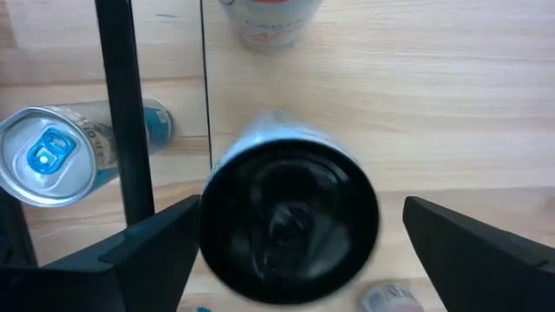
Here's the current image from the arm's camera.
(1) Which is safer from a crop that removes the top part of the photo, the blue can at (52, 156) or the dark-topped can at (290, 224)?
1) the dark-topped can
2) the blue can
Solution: 1)
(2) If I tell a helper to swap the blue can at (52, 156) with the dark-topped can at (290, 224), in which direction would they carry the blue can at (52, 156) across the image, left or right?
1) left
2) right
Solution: 2)
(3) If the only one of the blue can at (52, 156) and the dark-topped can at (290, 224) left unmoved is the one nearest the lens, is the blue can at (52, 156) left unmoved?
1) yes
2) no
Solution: 2)
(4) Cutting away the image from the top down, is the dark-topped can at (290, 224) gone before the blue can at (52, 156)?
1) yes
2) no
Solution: 2)
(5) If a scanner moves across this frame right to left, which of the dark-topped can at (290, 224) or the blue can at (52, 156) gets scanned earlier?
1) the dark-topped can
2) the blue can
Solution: 1)
